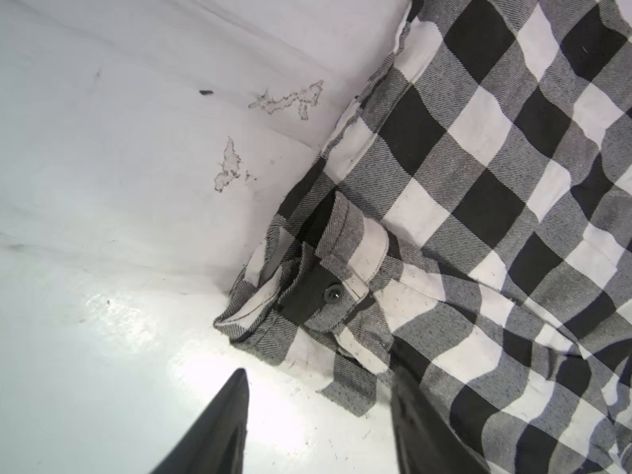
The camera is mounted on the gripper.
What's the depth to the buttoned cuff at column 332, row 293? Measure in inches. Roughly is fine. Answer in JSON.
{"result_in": 6}
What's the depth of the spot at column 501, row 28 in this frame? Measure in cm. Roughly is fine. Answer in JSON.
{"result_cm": 18}
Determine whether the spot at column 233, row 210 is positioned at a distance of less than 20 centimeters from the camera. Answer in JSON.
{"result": true}
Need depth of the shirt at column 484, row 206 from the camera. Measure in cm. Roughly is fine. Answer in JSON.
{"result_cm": 19}
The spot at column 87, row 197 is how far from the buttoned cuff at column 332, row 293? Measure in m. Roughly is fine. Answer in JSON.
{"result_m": 0.13}
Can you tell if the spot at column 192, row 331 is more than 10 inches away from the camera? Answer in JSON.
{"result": false}
